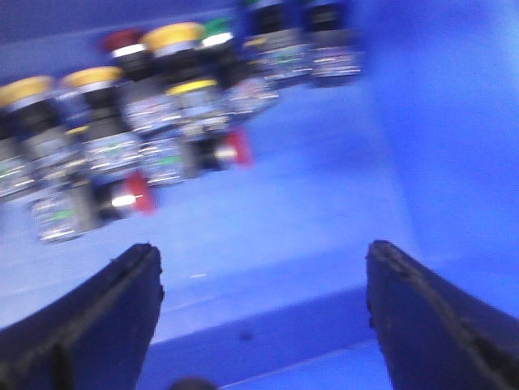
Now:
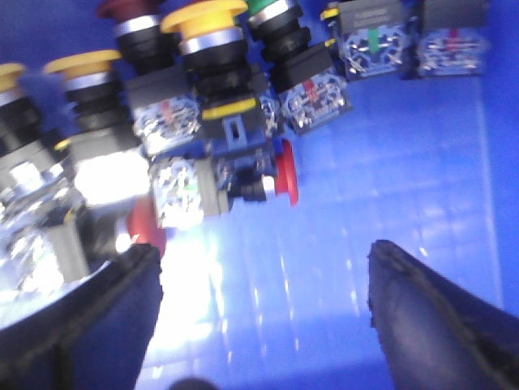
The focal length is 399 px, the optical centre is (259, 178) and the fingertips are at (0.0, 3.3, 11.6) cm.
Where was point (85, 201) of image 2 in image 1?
[93, 173]
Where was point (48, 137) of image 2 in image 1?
[66, 124]
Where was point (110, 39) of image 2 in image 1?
[110, 60]
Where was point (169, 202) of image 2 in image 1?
[157, 169]
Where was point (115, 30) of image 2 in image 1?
[112, 54]
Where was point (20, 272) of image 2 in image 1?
[43, 222]
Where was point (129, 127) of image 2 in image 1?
[126, 117]
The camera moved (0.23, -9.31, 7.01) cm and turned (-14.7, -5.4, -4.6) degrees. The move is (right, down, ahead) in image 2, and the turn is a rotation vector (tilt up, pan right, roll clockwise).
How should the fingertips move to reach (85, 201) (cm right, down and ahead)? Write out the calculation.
Match in image 1: (93, 173)
Lens distortion: small
Corrected for the turn = (93, 173) rotated by (14.7, 5.4, 4.6) degrees = (135, 58)
Shift in y = 58 - 201 = -143 px
Pixels from centre = 58 - 178 = -120 px
Depth = (focal length · move down - pixels from centre · move ahead) / shift = (399 · (-9.31) - (-120) · 7.01) / (-143) = (-3714.69 - (-841.2)) / (-143) = -2873.49 / (-143) = 20.1 cm
Right of the camera = (x - centre x) · depth / focal length = (85 - 259) · 20.1 / 399 = -8.8 cm
Down from the camera = (y - centre y) · depth / focal length = (201 - 178) · 20.1 / 399 = 1.2 cm
Offset = (right, down, depth) - fingertips = (-8.8, 1.2, 20.1) - (0.0, 3.3, 11.6) = (-8.8, -2.1, 8.5) cm
Between the fingers? no
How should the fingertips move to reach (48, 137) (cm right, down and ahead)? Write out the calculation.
Match in image 1: (66, 124)
Lens distortion: small
Corrected for the turn = (66, 124) rotated by (14.7, 5.4, 4.6) degrees = (107, 3)
Shift in y = 3 - 137 = -134 px
Pixels from centre = 3 - 178 = -175 px
Depth = (focal length · move down - pixels from centre · move ahead) / shift = (399 · (-9.31) - (-175) · 7.01) / (-134) = (-3714.69 - (-1226.75)) / (-134) = -2487.94 / (-134) = 18.6 cm
Right of the camera = (x - centre x) · depth / focal length = (48 - 259) · 18.6 / 399 = -9.8 cm
Down from the camera = (y - centre y) · depth / focal length = (137 - 178) · 18.6 / 399 = -1.9 cm
Offset = (right, down, depth) - fingertips = (-9.8, -1.9, 18.6) - (0.0, 3.3, 11.6) = (-9.8, -5.2, 7.0) cm
Between the fingers? no
